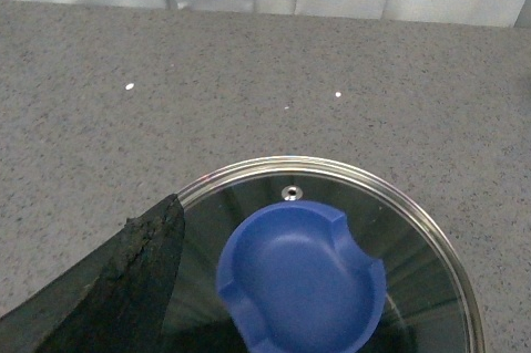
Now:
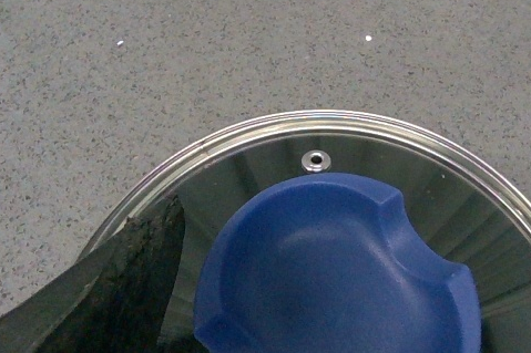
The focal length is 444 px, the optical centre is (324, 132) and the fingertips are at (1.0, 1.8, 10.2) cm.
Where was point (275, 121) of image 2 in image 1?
[262, 163]
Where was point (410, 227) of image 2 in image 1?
[350, 236]
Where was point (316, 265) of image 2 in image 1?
[290, 257]
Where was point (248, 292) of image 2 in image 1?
[248, 272]
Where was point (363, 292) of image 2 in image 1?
[318, 273]
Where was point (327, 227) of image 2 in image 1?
[298, 234]
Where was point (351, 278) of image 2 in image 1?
[312, 265]
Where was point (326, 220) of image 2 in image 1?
[297, 230]
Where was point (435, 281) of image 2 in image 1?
[362, 269]
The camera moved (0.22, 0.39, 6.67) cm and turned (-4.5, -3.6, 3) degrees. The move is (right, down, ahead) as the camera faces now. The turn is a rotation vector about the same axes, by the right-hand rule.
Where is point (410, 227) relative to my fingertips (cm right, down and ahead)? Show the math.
Match in image 1: (350, 236)
Lens distortion: small
Corrected for the turn = (350, 236) rotated by (4.5, 3.6, -3) degrees = (382, 198)
Disparity in y = 198 − 227 = -29 px
Pixels from centre = 198 − 132 = 66 px
Depth = (focal length × move down − pixels from centre × move ahead) ÷ disparity = (444 × 0.39 − 66 × 6.67) ÷ (-29) = (173.16 − 440.22) ÷ (-29) = -267.06 ÷ (-29) = 9.2 cm
Right of the camera = (x − centre x) × depth ÷ focal length = (410 − 324) × 9.2 ÷ 444 = 1.8 cm
Down from the camera = (y − centre y) × depth ÷ focal length = (227 − 132) × 9.2 ÷ 444 = 2.0 cm
From the fingertips = (right, down, depth) − fingertips = (1.8, 2.0, 9.2) − (1.0, 1.8, 10.2) = (0.8, 0.2, -1.0) cm
Between the fingers? yes
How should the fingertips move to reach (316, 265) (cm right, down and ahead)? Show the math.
Match in image 1: (290, 257)
Lens distortion: small
Corrected for the turn = (290, 257) rotated by (4.5, 3.6, -3) degrees = (324, 221)
Disparity in y = 221 − 265 = -44 px
Pixels from centre = 221 − 132 = 89 px
Depth = (focal length × move down − pixels from centre × move ahead) ÷ disparity = (444 × 0.39 − 89 × 6.67) ÷ (-44) = (173.16 − 593.63) ÷ (-44) = -420.47 ÷ (-44) = 9.6 cm
Right of the camera = (x − centre x) × depth ÷ focal length = (316 − 324) × 9.6 ÷ 444 = -0.2 cm
Down from the camera = (y − centre y) × depth ÷ focal length = (265 − 132) × 9.6 ÷ 444 = 2.9 cm
From the fingertips = (right, down, depth) − fingertips = (-0.2, 2.9, 9.6) − (1.0, 1.8, 10.2) = (-1.2, 1.1, -0.6) cm
Between the fingers? yes
